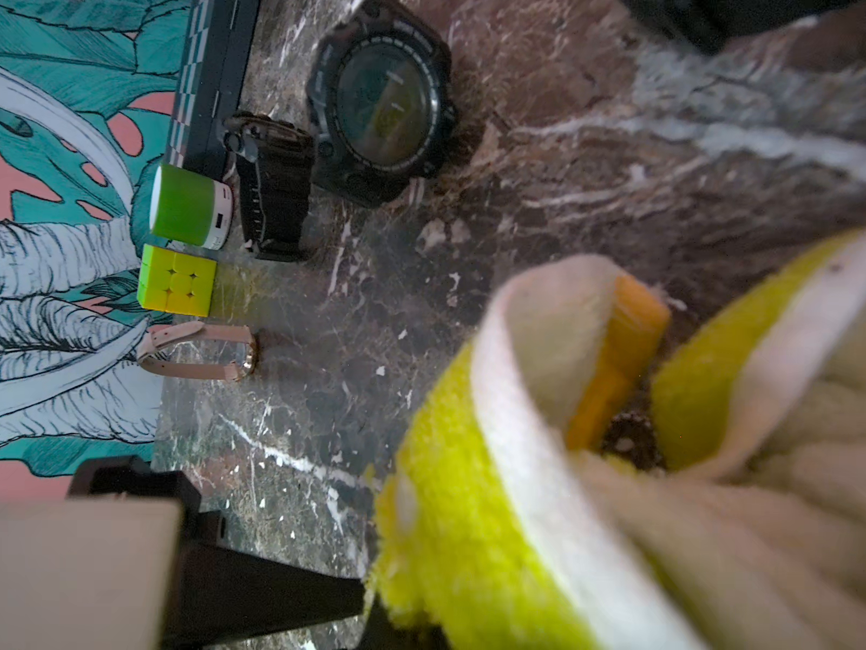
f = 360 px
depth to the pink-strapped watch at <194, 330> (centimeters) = 24
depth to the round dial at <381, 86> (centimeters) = 13
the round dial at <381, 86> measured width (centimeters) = 3
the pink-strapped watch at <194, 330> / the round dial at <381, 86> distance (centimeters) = 19
